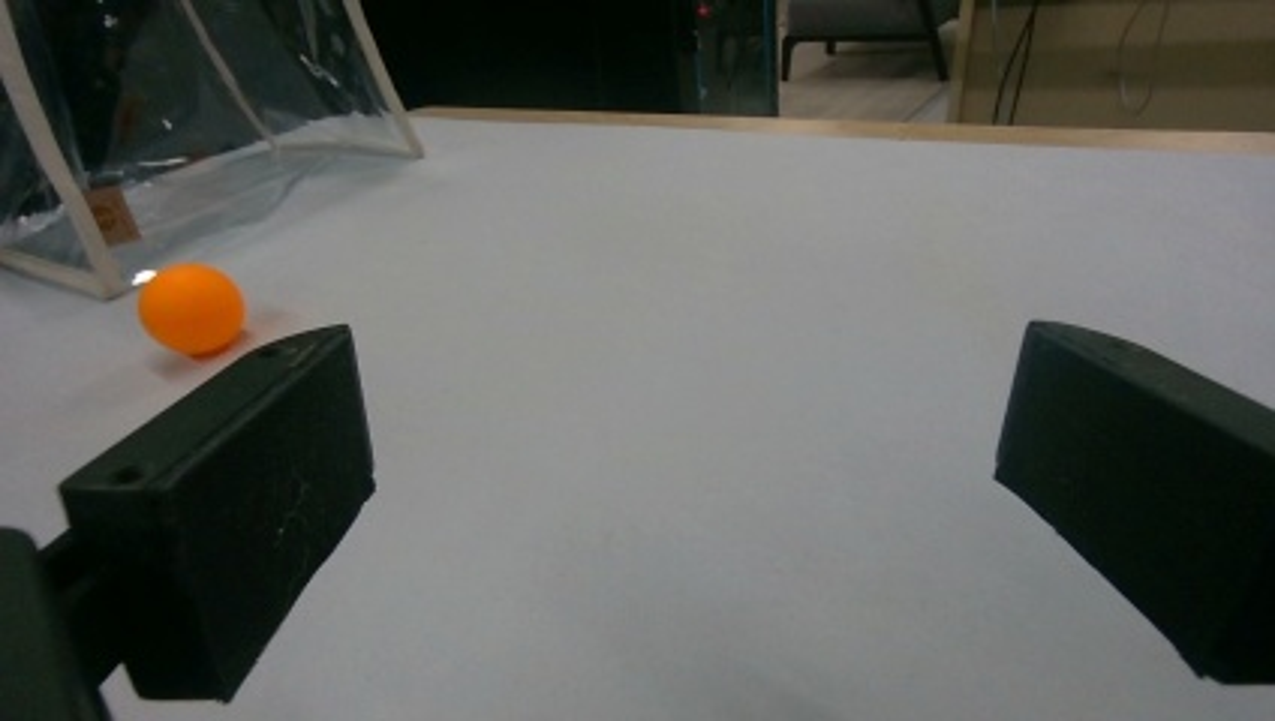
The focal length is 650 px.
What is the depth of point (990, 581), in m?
0.15
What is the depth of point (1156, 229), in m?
0.28
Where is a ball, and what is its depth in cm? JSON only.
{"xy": [190, 307], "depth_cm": 27.9}
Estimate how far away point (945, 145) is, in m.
0.39
